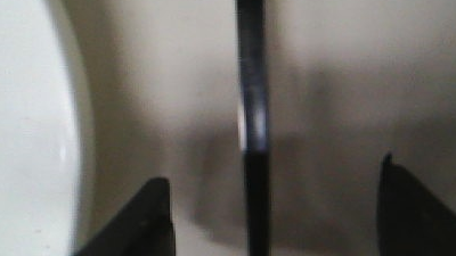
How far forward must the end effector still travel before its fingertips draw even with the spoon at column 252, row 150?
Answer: 0.7in
